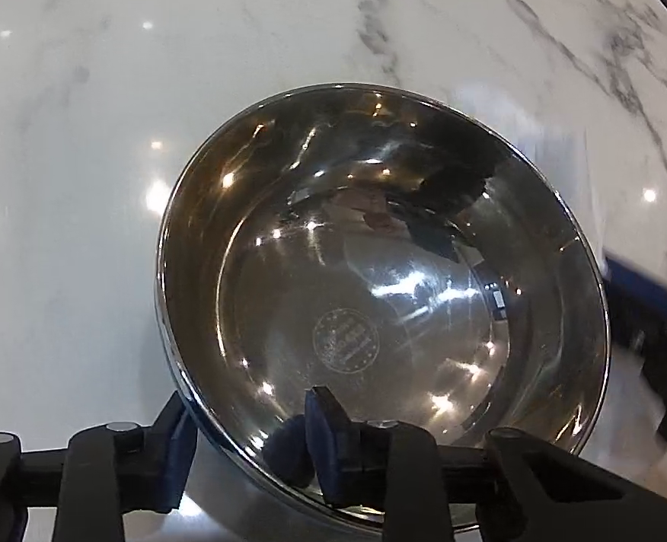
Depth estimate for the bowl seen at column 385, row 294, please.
17.8cm.
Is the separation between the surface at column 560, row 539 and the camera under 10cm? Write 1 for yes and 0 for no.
1
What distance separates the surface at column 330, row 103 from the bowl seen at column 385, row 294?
6.1cm.
